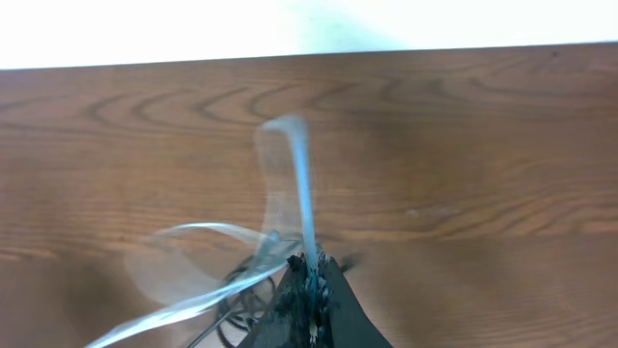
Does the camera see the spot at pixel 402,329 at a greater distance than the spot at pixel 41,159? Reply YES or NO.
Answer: NO
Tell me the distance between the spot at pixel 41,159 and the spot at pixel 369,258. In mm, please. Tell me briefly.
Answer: Around 581 millimeters, point to point.
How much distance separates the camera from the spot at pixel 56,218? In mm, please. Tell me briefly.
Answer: That's 507 millimeters.
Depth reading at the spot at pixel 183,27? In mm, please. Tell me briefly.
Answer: 511 millimeters, roughly.
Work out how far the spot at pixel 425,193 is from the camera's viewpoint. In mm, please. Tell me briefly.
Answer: Roughly 511 millimeters.
